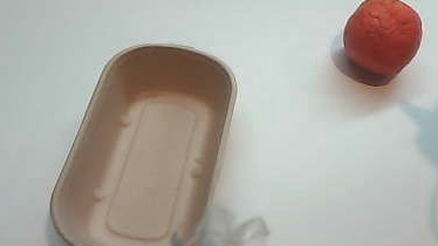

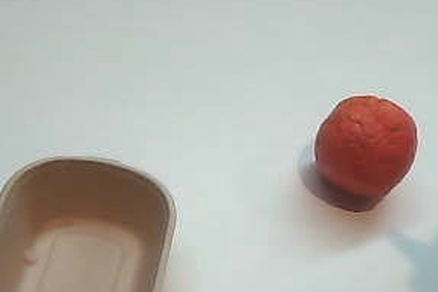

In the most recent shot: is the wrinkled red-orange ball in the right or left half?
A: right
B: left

A

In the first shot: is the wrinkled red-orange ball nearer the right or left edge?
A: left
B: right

B

